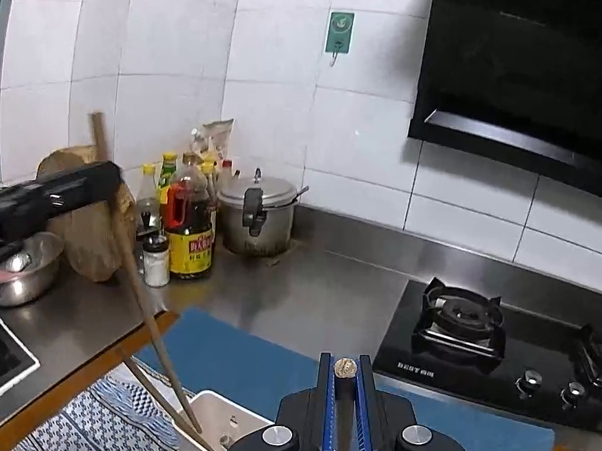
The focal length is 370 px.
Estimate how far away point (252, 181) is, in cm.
97.4
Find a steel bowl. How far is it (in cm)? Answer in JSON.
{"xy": [28, 273], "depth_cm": 55.8}
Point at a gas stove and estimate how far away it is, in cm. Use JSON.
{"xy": [464, 345], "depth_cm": 72.9}
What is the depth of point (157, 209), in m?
0.808
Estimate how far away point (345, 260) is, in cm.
106.7
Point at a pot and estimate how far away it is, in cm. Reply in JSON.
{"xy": [256, 208], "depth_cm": 81.6}
